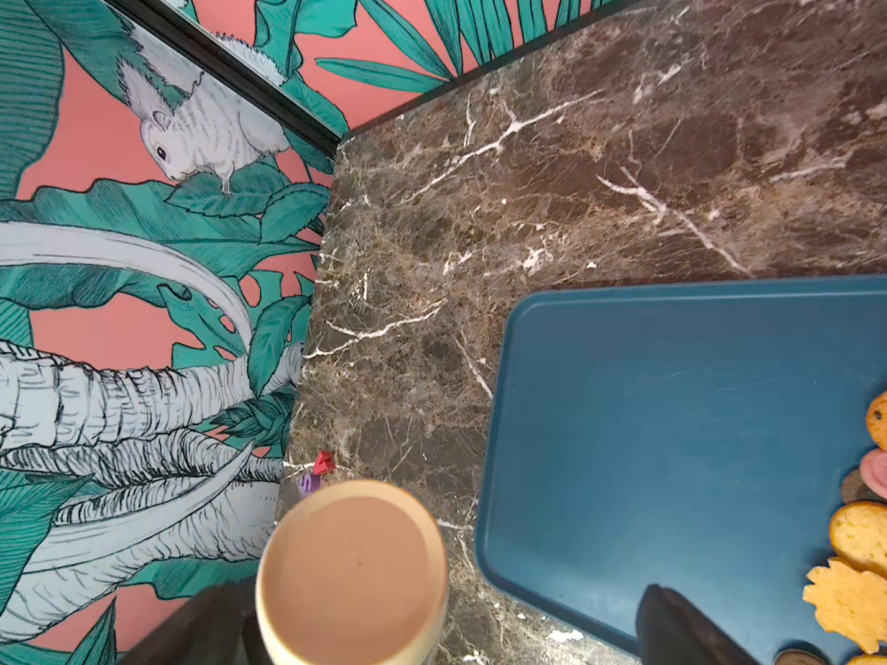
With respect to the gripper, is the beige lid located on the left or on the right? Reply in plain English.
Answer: Easy: left.
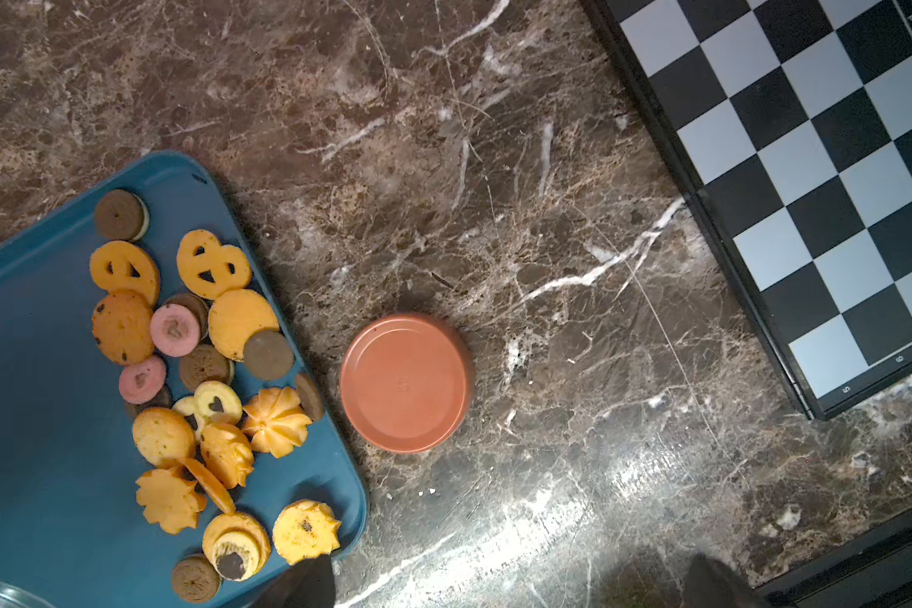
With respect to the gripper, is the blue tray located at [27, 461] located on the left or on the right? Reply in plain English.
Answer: Easy: left.
